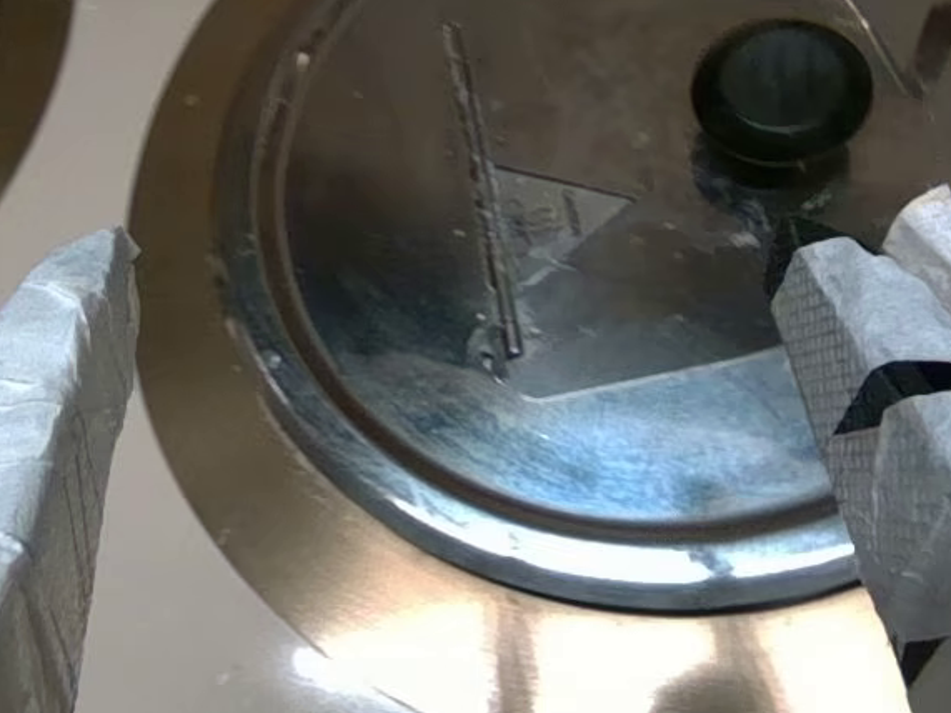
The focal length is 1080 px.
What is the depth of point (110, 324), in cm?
11.6
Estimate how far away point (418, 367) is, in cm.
27.3
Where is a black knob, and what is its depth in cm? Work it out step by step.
Location: (780, 90)
Edges: (702, 129), (863, 54)
Size in the image = √((863 − 702)² + (129 − 54)²) = 178 px
Physical size ≈ 4.4 cm
Distance from the camera = focal length × physical size / size in the image = 1080 × 4.4 / 178 = 26.7 cm
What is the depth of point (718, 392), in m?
0.252
